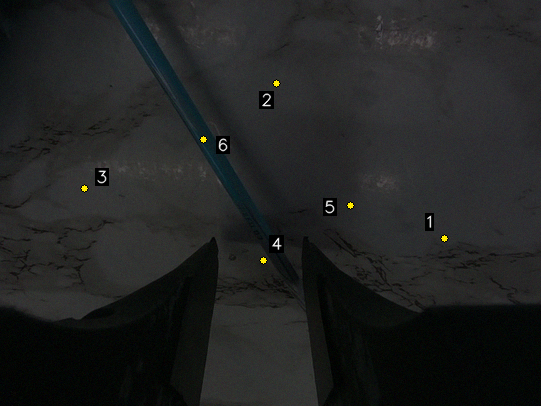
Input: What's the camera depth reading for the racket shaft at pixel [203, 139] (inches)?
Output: 5.0
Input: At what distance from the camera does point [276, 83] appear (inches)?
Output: 4.9
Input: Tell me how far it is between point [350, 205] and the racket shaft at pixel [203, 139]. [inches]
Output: 2.7
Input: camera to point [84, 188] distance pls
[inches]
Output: 6.1
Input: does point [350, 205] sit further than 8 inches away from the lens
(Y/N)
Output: N
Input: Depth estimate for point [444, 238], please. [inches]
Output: 5.8
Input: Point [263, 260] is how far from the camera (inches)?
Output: 6.4
